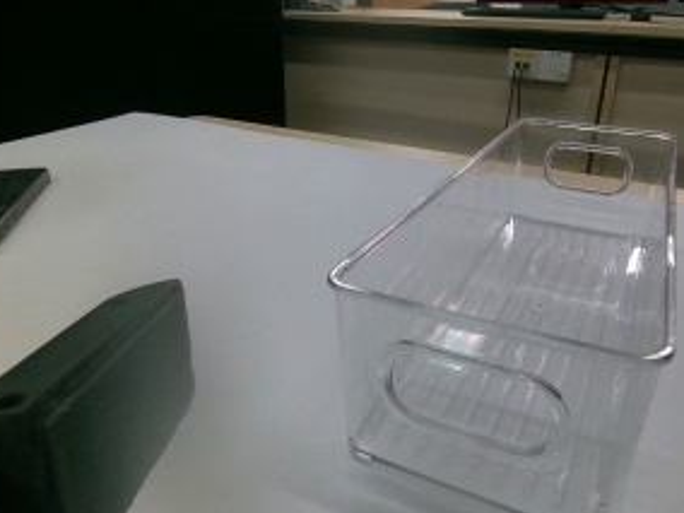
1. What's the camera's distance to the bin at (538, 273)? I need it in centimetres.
Around 30.2 cm.
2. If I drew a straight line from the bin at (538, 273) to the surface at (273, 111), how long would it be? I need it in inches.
I get 51.2 in.
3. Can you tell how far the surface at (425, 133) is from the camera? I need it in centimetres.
The surface at (425, 133) sits about 167.6 cm away.
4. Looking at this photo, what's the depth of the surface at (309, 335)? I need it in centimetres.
Around 26.2 cm.
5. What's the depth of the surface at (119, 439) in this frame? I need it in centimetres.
7.0 cm or so.
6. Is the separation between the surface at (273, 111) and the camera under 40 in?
nope
